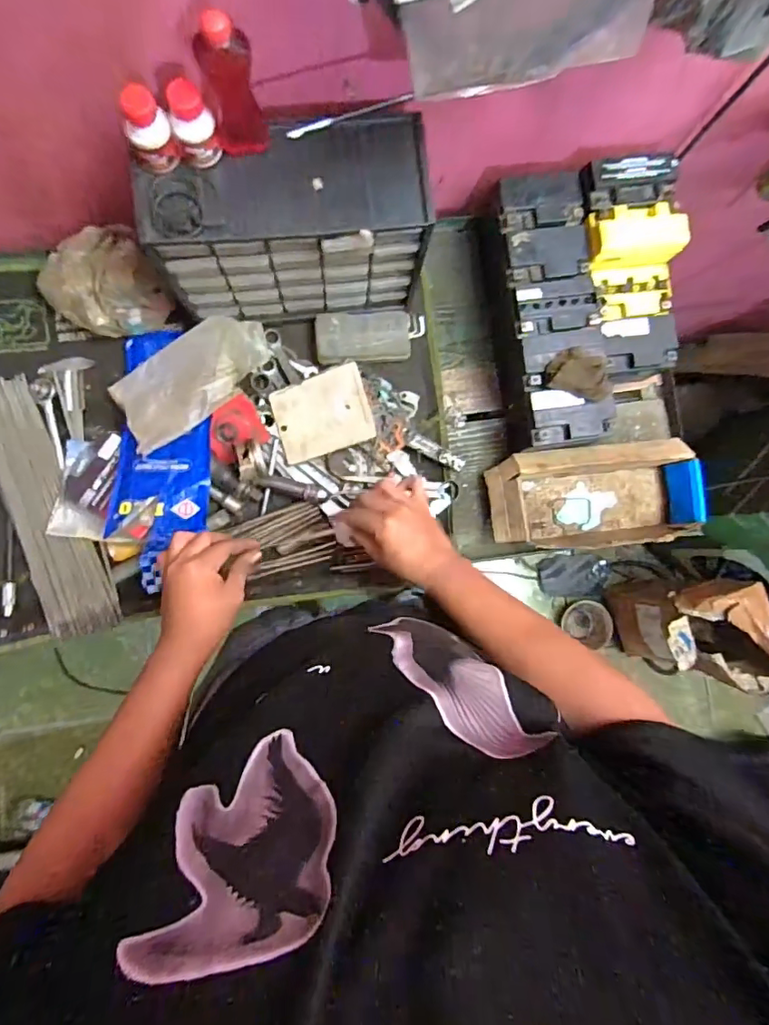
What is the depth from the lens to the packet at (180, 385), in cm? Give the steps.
Edges: (127, 424), (262, 325)
Real size parallel to the image plane ≈ 21.9 cm
Apparent size = √((262 - 127)² + (424 - 325)²) = 167 px
Focal length ≈ 520 px
Depth = focal length · real size / apparent size = 520 · 21.9 / 167 = 68.2 cm
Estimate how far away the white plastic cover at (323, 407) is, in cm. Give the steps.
Edges: (276, 428), (367, 398)
Real size parallel to the image plane ≈ 12.6 cm
Apparent size = √((367 - 276)² + (428 - 398)²) = 96 px
Depth = focal length · real size / apparent size = 520 · 12.6 / 96 = 68.2 cm
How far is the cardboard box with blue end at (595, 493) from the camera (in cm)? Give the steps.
Edges: (488, 508), (705, 486)
Real size parallel to the image plane ≈ 30.8 cm
Apparent size = √((705 - 488)² + (508 - 486)²) = 218 px
Depth = focal length · real size / apparent size = 520 · 30.8 / 218 = 73.5 cm
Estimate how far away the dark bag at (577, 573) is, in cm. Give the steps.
Edges: (537, 576), (609, 576)
Real size parallel to the image plane ≈ 21.1 cm
Apparent size = 609 - 537 = 72 px
Depth = focal length · real size / apparent size = 520 · 21.1 / 72 = 152.4 cm
